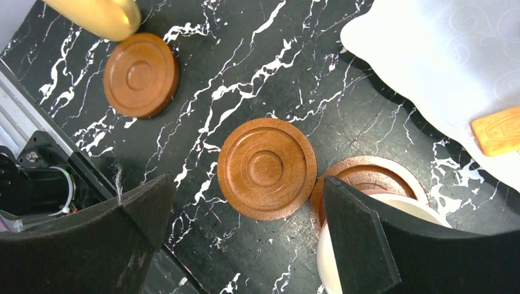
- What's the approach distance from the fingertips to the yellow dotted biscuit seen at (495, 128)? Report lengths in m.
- 0.070 meters
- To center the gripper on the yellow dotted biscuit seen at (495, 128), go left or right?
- right
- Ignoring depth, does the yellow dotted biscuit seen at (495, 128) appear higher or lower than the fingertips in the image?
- higher
